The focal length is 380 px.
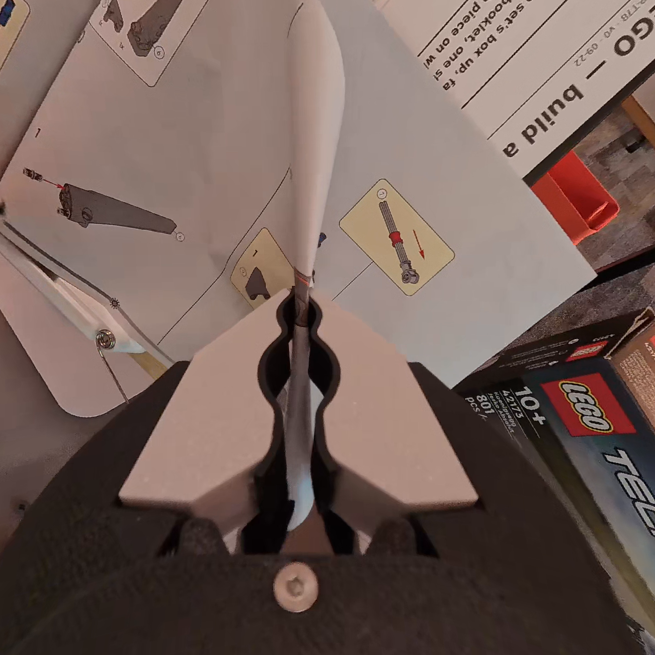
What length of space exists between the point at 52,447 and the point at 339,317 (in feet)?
1.096

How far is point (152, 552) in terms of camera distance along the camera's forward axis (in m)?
0.055

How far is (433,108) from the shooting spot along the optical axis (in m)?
0.162

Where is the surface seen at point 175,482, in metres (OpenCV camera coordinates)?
(-0.027, 0.027, 0.065)

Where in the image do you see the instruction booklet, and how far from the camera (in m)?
(152, 130), 0.163 m

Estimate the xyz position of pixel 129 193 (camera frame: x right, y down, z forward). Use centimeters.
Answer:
(-9.5, -6.4, 17.3)

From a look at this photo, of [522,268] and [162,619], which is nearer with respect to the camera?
[162,619]

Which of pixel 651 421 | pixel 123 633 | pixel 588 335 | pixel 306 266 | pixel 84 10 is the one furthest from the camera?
pixel 588 335

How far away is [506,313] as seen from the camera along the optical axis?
7.45 inches

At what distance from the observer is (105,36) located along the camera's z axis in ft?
0.507

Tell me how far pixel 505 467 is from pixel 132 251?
0.605ft

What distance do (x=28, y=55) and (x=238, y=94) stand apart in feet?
0.344

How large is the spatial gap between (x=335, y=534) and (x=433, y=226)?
1.093 feet

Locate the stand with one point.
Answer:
(55, 315)

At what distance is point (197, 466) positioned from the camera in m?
0.067

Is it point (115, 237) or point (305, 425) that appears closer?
point (305, 425)

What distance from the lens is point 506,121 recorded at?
0.549 feet

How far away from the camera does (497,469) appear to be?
72 mm

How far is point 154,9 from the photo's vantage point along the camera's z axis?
14.9cm
